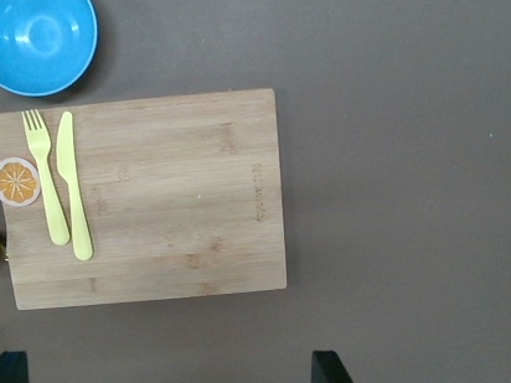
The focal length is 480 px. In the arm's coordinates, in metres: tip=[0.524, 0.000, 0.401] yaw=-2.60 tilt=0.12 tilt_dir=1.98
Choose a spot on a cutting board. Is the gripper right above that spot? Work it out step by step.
Cutting board: pixel (179, 171)
Where the gripper would land: (197, 163)
Error right in the image ≈ -0.021 m
Error up in the image ≈ -0.010 m
Image right, in the arm's axes = (cos(yaw), sin(yaw)) = (cos(-2.60), sin(-2.60)) = (-0.857, -0.516)
Image up, in the arm's axes = (-sin(yaw), cos(yaw)) = (0.516, -0.857)
Move = error right × image right + error up × image up = -0.021 × (-0.857, -0.516) + (-0.010) × (0.516, -0.857) = (0.013, 0.019) m
New position = tip + move = (0.524, 0.000) + (0.013, 0.019) = (0.537, 0.019) m
Distance to move = √(0.013² + 0.019²) = 0.023 m
Lined up (within 0.02 m)? 0.023 ≥ 0.02, so no
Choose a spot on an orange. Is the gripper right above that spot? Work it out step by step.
Orange: pixel (14, 180)
Where the gripper would land: (197, 163)
Error right in the image ≈ -0.213 m
Error up in the image ≈ -0.016 m
Image right, in the arm's axes = (cos(yaw), sin(yaw)) = (cos(-2.60), sin(-2.60)) = (-0.857, -0.516)
Image up, in the arm's axes = (-sin(yaw), cos(yaw)) = (0.516, -0.857)
Move = error right × image right + error up × image up = -0.213 × (-0.857, -0.516) + (-0.016) × (0.516, -0.857) = (0.174, 0.124) m
New position = tip + move = (0.524, 0.000) + (0.174, 0.124) = (0.698, 0.124) m
Distance to move = √(0.174² + 0.124²) = 0.214 m
Lined up (within 0.02 m)? 0.214 ≥ 0.02, so no
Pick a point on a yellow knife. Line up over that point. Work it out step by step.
Yellow knife: pixel (66, 149)
Where the gripper would land: (197, 163)
Error right in the image ≈ -0.150 m
Error up in the image ≈ 0.019 m
Image right, in the arm's axes = (cos(yaw), sin(yaw)) = (cos(-2.60), sin(-2.60)) = (-0.857, -0.516)
Image up, in the arm's axes = (-sin(yaw), cos(yaw)) = (0.516, -0.857)
Move = error right × image right + error up × image up = -0.150 × (-0.857, -0.516) + 0.019 × (0.516, -0.857) = (0.138, 0.061) m
New position = tip + move = (0.524, 0.000) + (0.138, 0.061) = (0.662, 0.061) m
Distance to move = √(0.138² + 0.061²) = 0.151 m
Lined up already (within 0.02 m)? 0.151 ≥ 0.02, so no
